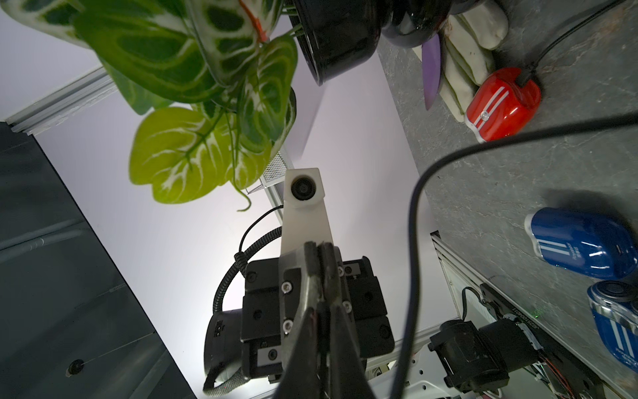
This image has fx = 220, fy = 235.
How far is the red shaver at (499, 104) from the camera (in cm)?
20.1
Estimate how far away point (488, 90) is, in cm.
21.6
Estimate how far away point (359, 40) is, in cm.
16.4
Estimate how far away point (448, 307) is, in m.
0.701
